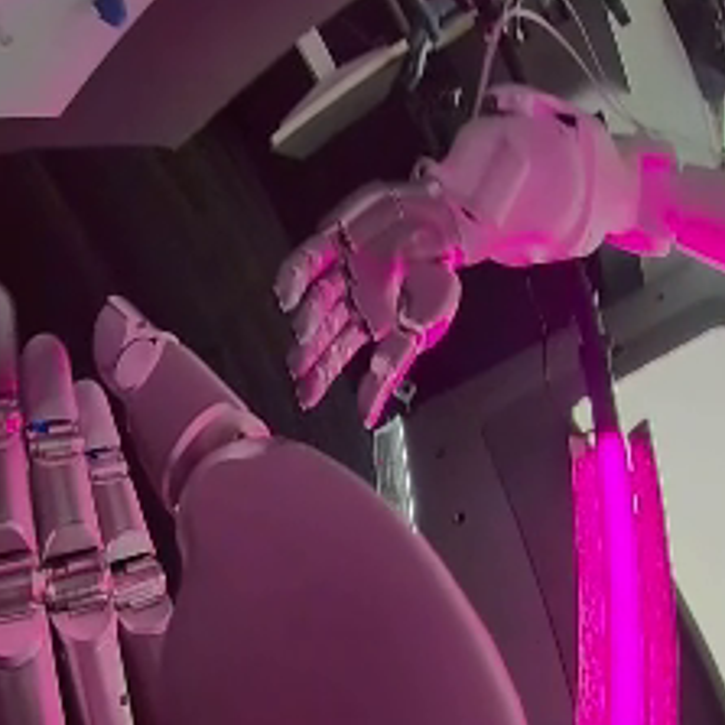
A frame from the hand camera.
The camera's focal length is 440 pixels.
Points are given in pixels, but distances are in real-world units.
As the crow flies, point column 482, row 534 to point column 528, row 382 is 1024 mm.
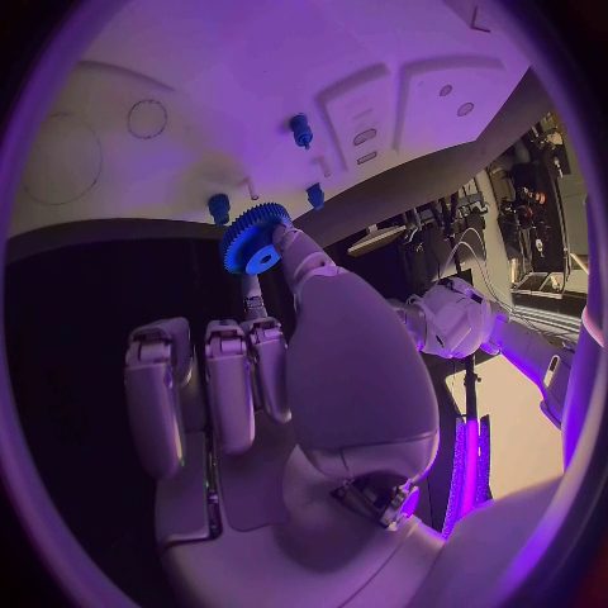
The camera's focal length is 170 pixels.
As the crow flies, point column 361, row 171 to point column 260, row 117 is 158 mm.
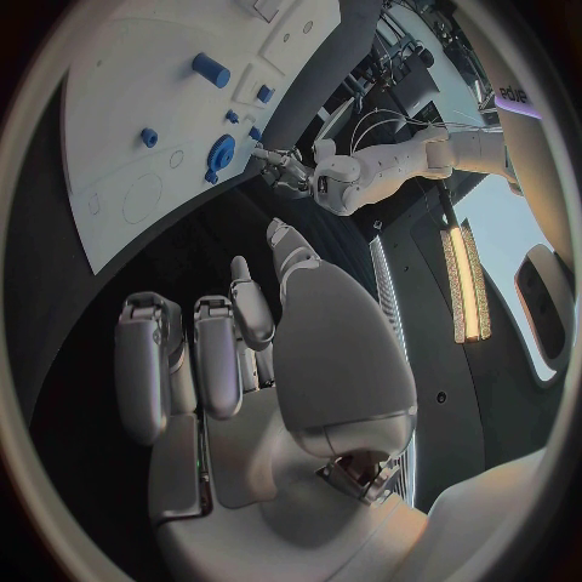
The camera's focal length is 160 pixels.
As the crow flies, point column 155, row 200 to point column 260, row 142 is 307 mm.
